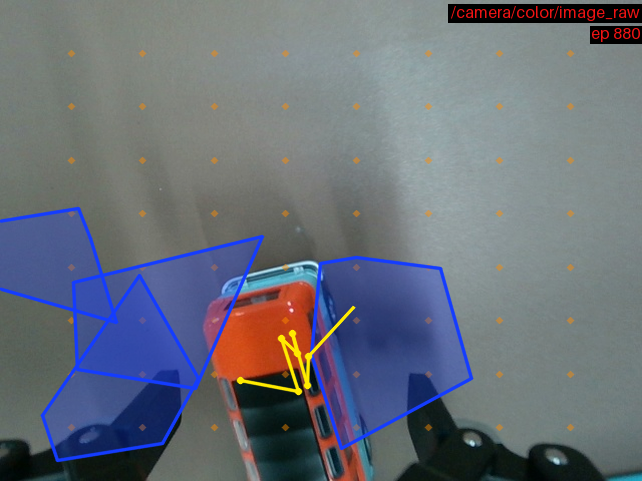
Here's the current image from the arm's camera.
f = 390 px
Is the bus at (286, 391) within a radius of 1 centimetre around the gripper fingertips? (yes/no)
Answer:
no
